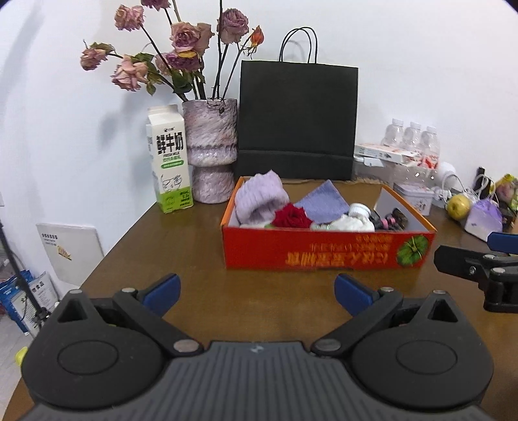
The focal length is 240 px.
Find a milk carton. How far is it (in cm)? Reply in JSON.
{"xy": [166, 127], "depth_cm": 44.9}
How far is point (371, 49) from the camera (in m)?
0.476
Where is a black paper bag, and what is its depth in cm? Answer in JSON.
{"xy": [297, 110], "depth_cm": 46.9}
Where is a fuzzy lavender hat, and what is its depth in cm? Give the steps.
Position in the image: (261, 196)
Endpoints: (236, 210), (283, 188)
Apparent size = √((283 − 236)² + (210 − 188)²) = 52 px
Real size ≈ 8.0 cm
Depth = focal length × real size ÷ apparent size = 240 × 8.0 ÷ 52 = 36.9 cm
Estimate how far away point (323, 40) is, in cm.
48.2
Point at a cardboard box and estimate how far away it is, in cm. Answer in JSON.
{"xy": [249, 247], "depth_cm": 32.5}
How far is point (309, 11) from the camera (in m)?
0.447
